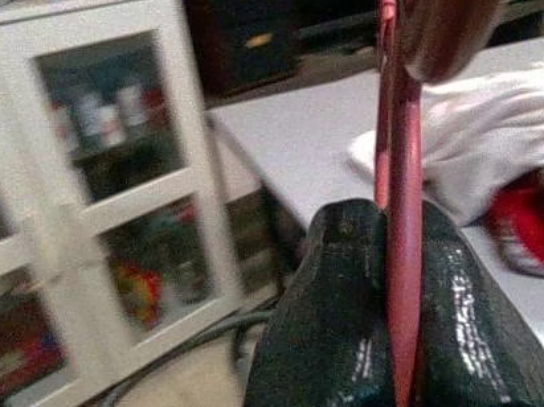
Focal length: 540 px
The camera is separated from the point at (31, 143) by 93.5 centimeters.
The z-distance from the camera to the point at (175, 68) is 100.5 centimeters.
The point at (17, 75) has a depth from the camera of 89.4 centimeters.
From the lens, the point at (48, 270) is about 101.2 centimeters away.
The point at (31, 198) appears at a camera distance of 96.0 centimeters.
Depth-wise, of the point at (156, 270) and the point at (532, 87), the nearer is the point at (532, 87).
